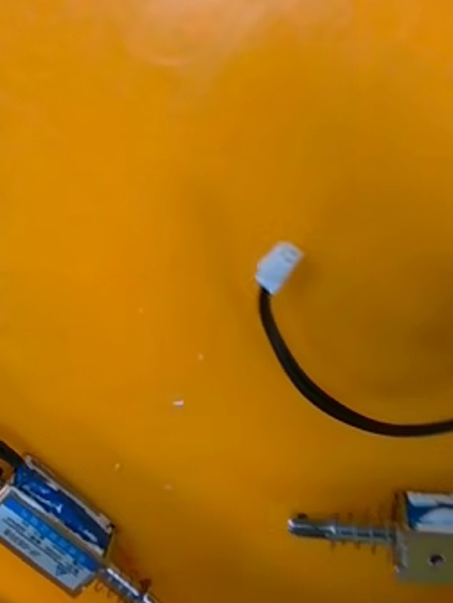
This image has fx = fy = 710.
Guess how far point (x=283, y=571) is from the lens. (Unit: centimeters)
Maybe 16.5cm.
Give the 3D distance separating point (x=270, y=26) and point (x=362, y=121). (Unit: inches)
Approximately 0.9in.
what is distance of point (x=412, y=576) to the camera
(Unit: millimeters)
Approximately 145mm.
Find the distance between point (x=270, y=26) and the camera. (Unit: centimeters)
Point (x=270, y=26) sits about 12.9cm away.
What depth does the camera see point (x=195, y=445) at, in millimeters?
I'd say 156mm.
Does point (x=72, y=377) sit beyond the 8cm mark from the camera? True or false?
True.
